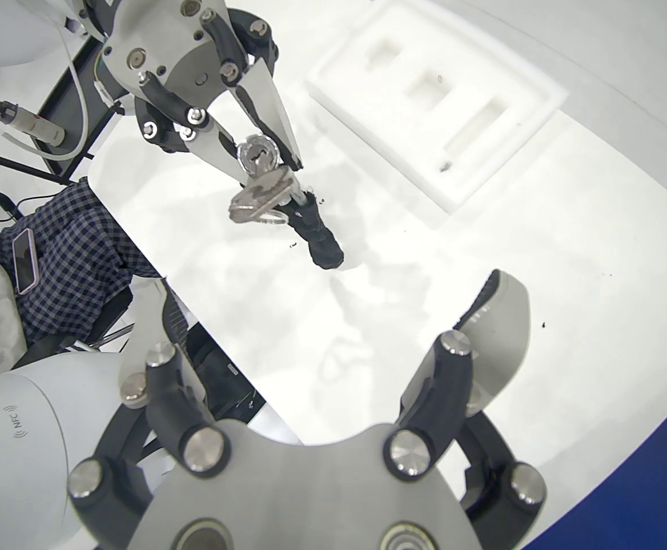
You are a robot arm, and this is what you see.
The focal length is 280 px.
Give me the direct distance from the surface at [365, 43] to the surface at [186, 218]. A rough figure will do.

41 cm.

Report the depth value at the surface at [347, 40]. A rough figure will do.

39 cm.

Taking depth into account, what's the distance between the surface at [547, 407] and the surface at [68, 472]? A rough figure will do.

58 cm.

